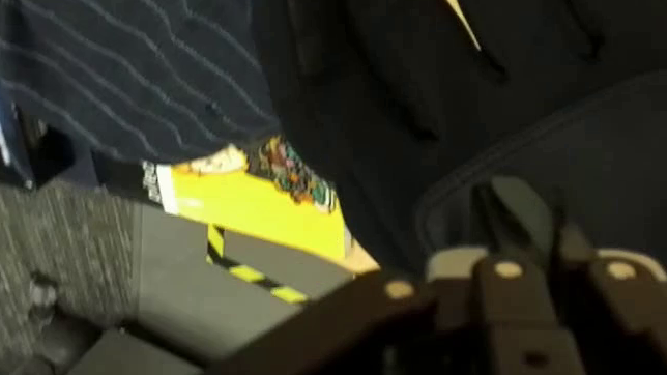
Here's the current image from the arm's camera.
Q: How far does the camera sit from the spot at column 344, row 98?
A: The spot at column 344, row 98 is at a depth of 0.18 m.
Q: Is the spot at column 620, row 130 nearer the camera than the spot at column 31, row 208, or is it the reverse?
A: Of the spot at column 620, row 130 and the spot at column 31, row 208, the lower depth value goes to the spot at column 620, row 130.
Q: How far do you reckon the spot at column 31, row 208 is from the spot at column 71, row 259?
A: The real-world distance between the spot at column 31, row 208 and the spot at column 71, row 259 is approximately 0.22 m.
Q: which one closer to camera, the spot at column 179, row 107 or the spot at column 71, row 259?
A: Of the spot at column 179, row 107 and the spot at column 71, row 259, the camera is closer to the spot at column 179, row 107.
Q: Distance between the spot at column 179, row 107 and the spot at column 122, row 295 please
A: The distance from the spot at column 179, row 107 to the spot at column 122, row 295 is 2.34 m.
